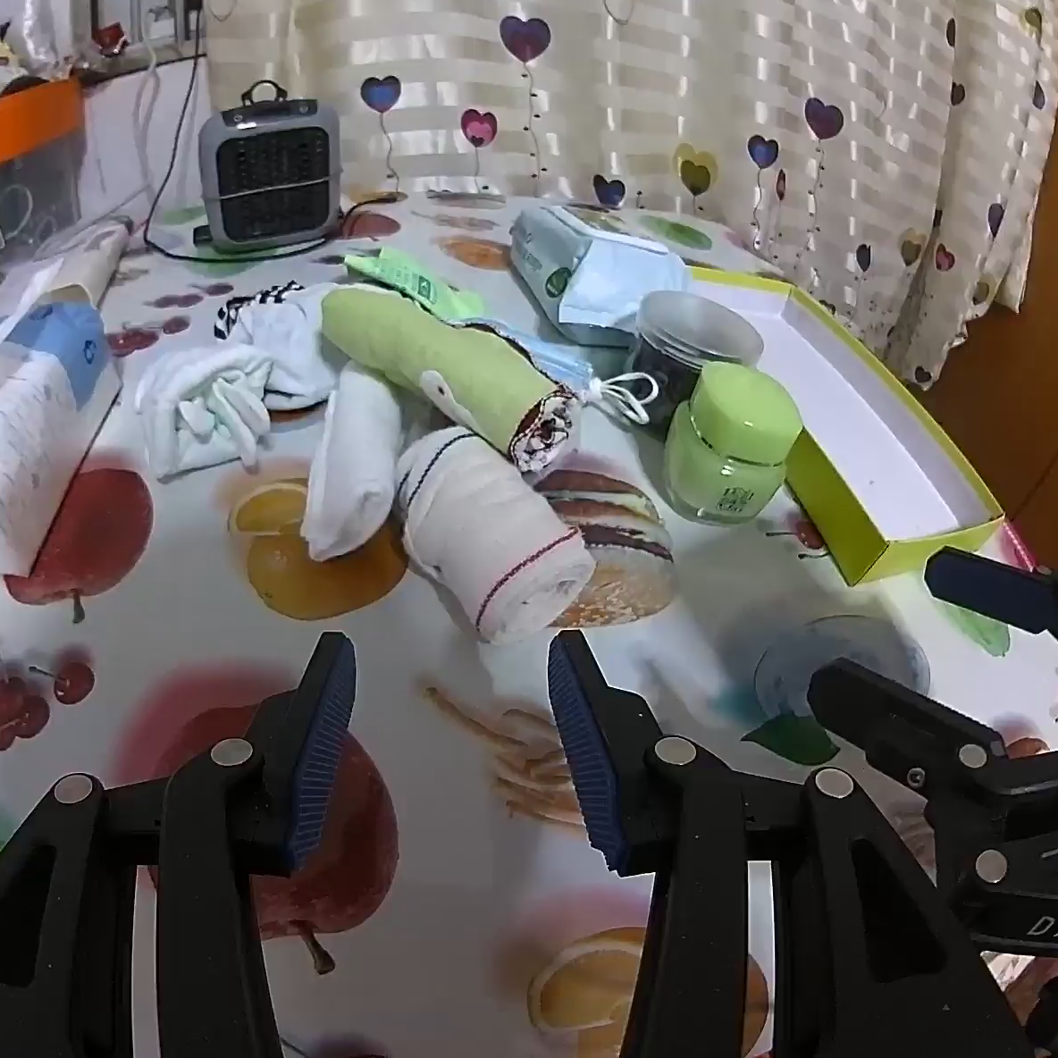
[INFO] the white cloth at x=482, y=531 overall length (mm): 80
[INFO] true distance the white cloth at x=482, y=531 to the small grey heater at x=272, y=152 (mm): 377
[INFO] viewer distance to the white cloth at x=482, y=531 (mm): 173
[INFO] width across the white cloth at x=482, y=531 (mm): 45
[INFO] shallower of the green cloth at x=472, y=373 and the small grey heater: green cloth
